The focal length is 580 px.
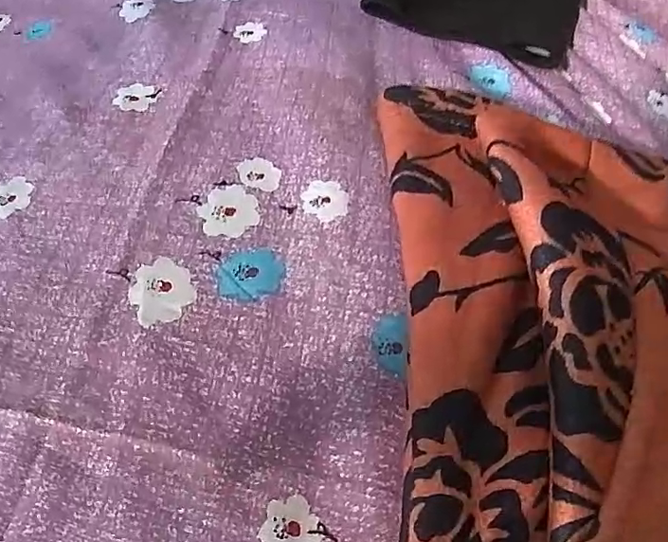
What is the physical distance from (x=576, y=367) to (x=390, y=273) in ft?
0.271

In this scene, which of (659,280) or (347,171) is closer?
(659,280)

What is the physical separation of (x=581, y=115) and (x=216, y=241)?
21.4cm

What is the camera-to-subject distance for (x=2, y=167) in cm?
22.3

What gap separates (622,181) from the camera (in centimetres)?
19.6

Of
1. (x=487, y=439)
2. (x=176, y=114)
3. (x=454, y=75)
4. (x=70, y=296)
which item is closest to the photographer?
(x=487, y=439)

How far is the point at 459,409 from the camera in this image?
13.3 cm

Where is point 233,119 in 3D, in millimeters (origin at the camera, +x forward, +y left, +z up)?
(247, 41, 67)

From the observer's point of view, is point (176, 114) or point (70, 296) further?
point (176, 114)

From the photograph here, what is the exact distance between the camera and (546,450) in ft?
0.420

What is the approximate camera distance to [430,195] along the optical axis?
0.583ft

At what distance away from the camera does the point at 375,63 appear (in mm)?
287

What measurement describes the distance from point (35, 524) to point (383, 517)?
9.4cm

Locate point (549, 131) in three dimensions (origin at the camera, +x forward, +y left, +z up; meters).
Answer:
(0.196, -0.077, 0.053)

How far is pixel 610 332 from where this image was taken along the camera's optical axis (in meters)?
0.128

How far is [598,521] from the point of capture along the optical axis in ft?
0.340

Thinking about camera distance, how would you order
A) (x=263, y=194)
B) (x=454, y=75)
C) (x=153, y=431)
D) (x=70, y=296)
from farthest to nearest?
(x=454, y=75), (x=263, y=194), (x=70, y=296), (x=153, y=431)

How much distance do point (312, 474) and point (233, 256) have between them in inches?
3.17

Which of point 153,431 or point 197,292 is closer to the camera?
point 153,431

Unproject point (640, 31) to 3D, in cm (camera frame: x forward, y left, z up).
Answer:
(36.5, -23.1, 19.0)

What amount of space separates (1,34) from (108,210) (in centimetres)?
20.1

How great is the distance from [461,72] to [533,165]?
15.0 centimetres

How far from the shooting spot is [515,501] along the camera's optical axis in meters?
0.121
